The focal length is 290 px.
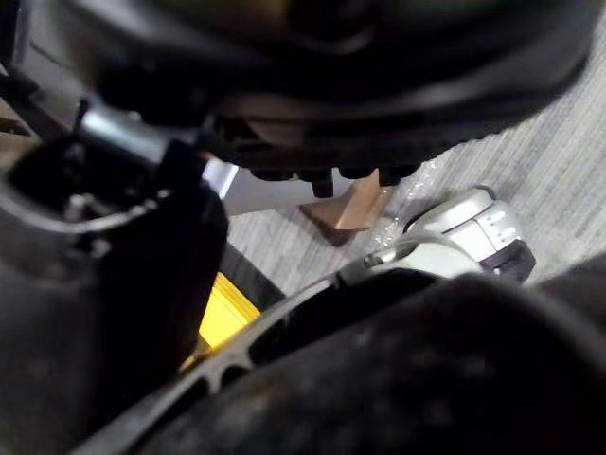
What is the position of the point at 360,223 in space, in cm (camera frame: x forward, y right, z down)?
(67.4, 12.1, -2.9)

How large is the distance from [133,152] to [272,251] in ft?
2.646

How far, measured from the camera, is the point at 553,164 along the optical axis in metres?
0.514

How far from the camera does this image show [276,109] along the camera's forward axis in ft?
0.169

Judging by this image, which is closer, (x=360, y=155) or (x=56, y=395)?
(x=56, y=395)

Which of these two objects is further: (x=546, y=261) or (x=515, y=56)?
(x=546, y=261)

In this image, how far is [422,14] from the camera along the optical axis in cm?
4.1

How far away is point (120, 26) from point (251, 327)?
6.7 cm

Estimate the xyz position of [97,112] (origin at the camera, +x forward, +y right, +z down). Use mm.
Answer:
(51, -38, -22)

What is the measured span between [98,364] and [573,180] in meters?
0.691

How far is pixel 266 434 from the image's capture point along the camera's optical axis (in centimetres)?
4.2

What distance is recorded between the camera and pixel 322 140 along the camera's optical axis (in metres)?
0.060

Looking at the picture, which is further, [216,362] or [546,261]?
[546,261]

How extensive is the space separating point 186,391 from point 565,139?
0.688m

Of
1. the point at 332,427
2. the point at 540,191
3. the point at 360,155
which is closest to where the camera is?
the point at 332,427

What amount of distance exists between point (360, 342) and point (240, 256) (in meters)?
0.893

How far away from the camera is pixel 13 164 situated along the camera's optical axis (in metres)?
0.044

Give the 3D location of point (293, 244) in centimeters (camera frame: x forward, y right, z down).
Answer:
(81.3, -4.6, 2.5)

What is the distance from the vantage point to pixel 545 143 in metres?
0.516

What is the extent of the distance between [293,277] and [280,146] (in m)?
0.776

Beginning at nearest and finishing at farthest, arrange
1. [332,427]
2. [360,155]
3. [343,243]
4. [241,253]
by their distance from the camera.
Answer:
1. [332,427]
2. [360,155]
3. [343,243]
4. [241,253]

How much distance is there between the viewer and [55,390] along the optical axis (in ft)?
0.142

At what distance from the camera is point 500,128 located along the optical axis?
0.066 meters
